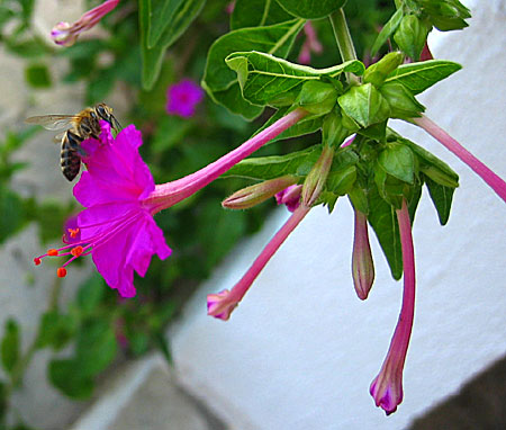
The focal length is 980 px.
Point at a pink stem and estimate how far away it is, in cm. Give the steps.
Location: (220, 164)
Endpoints: (151, 204), (306, 112)
Span in the image = √((306 − 151)² + (204 − 112)²) = 180 px
Physical span ≈ 3.1 cm
Distance = focal length × physical span / span in the image = 980 × 3.1 / 180 = 16.9 cm
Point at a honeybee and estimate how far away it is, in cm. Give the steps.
Location: (75, 133)
Endpoints: (60, 153), (108, 106)
Span in the image = √((108 − 60)² + (153 − 106)²) = 67 px
Physical span ≈ 1.3 cm
Distance = focal length × physical span / span in the image = 980 × 1.3 / 67 = 19.0 cm
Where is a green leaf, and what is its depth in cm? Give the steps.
Location: (278, 75)
Endpoints: (237, 77), (362, 72)
Span in the image = √((362 − 237)² + (77 − 72)²) = 125 px
Physical span ≈ 2.1 cm
Distance = focal length × physical span / span in the image = 980 × 2.1 / 125 = 16.5 cm
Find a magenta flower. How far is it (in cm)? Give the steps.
Location: (135, 204)
Endpoints: (36, 262), (301, 109)
Span in the image = √((301 − 36)² + (262 − 109)²) = 306 px
Physical span ≈ 5.2 cm
Distance = focal length × physical span / span in the image = 980 × 5.2 / 306 = 16.7 cm
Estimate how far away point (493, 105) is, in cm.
21.3
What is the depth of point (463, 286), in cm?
23.5
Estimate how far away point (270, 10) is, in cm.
21.6
